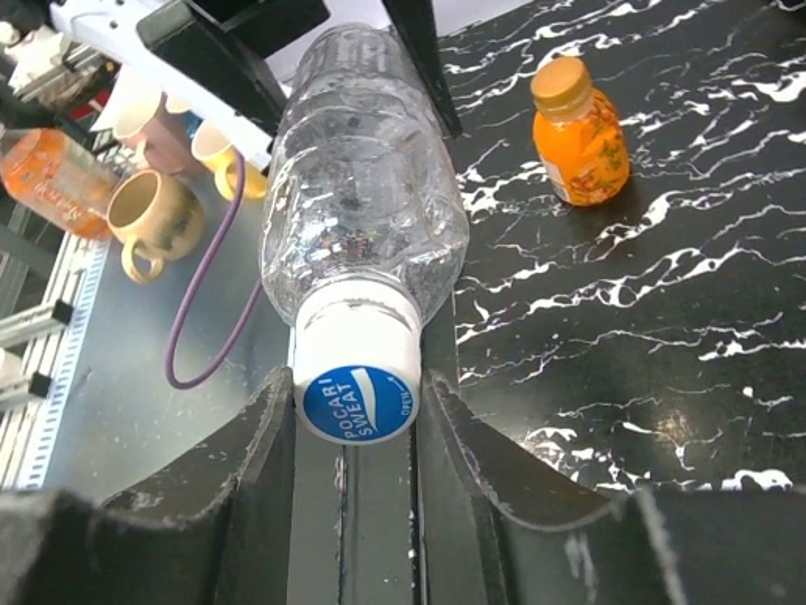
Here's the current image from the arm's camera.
Assuming x increases rightward, does the mug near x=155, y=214 have a larger x-coordinate than the image's centre pixel?
Answer:
no
If a grayscale depth render shows close things white and distant things black, which would be whiter, the white bottle cap near x=356, y=360 or the mug?
Answer:
the white bottle cap
If only the left half of the picture were kept, would the mug be cropped out?
Answer:
no
Could a hand that only just wraps around the mug manage to wrap around the white bottle cap near x=356, y=360?
Answer:
yes
Would the mug need a longer hook than the white bottle cap near x=356, y=360 to pull it in to the camera?
Answer:
yes
If the image is revealed gradually from the bottom up, which of the white bottle cap near x=356, y=360 or the mug appears last?
Answer:
the mug
